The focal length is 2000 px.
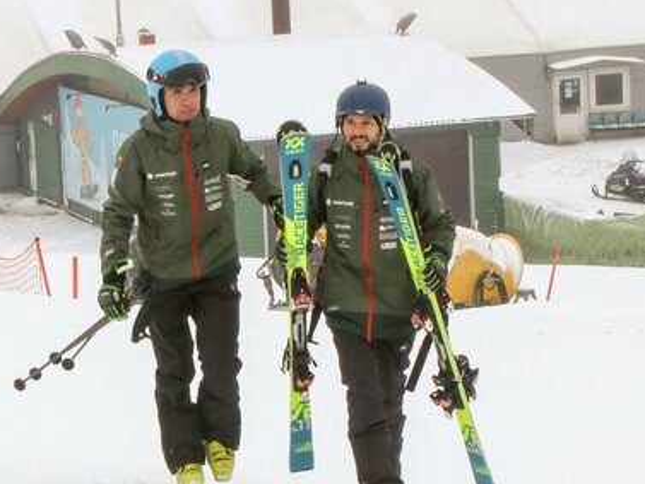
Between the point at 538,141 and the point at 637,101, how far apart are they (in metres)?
2.33

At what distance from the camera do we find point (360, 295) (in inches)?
284

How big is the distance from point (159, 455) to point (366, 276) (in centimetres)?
193

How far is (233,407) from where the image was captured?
25.1ft

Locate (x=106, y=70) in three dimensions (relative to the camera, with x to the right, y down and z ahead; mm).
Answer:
(-3464, -2752, 32128)

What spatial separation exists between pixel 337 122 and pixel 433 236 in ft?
1.75

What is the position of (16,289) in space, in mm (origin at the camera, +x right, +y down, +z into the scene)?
(-3427, 536, 22309)

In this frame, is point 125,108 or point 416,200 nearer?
point 416,200

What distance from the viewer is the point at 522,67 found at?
42.6 meters

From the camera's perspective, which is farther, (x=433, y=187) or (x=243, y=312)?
(x=243, y=312)

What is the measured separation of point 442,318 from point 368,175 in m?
0.58

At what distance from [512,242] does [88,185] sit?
49.6ft

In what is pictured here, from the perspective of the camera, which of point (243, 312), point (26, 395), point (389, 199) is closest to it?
point (389, 199)

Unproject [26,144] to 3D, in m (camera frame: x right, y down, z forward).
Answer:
(-5.73, -1.89, 38.66)

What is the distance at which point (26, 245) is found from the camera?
3186cm

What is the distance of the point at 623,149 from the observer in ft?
133

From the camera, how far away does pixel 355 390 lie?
7253 millimetres

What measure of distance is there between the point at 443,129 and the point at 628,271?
9.77 metres

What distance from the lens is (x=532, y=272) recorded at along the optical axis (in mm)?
22555

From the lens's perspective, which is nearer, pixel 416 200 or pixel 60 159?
pixel 416 200

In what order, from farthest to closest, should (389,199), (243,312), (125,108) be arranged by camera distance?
(125,108), (243,312), (389,199)

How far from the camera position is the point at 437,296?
7.16 meters

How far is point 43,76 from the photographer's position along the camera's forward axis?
3551 cm
